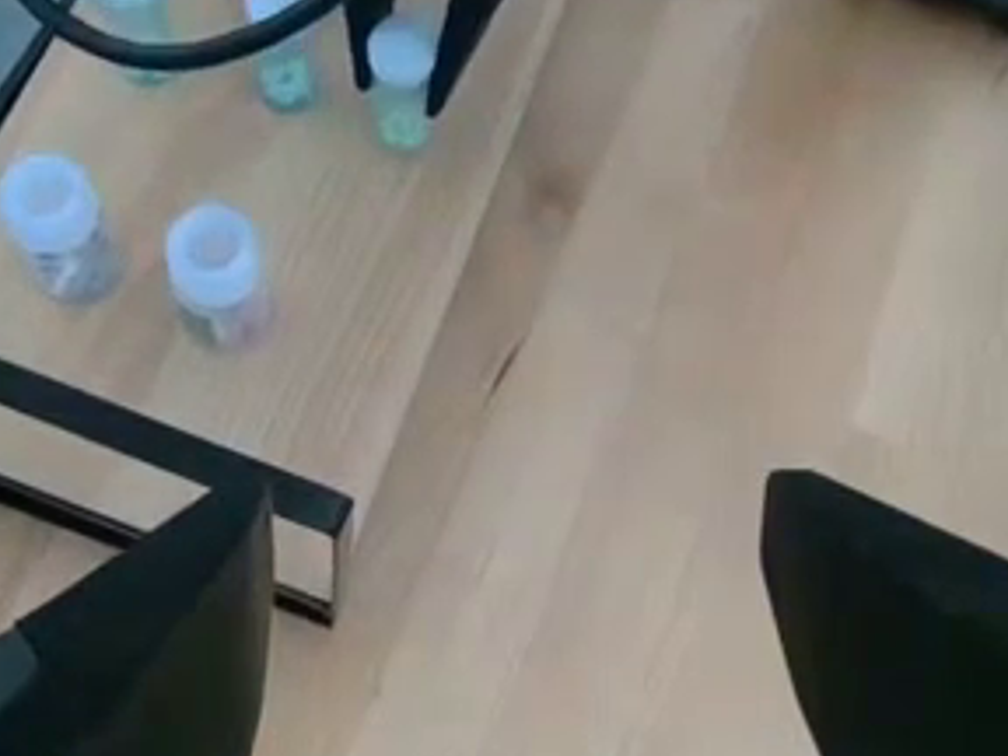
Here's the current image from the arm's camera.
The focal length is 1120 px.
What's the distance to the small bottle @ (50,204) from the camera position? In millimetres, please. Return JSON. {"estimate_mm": 389}
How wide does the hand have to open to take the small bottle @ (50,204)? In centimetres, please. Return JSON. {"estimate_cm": 2.9}
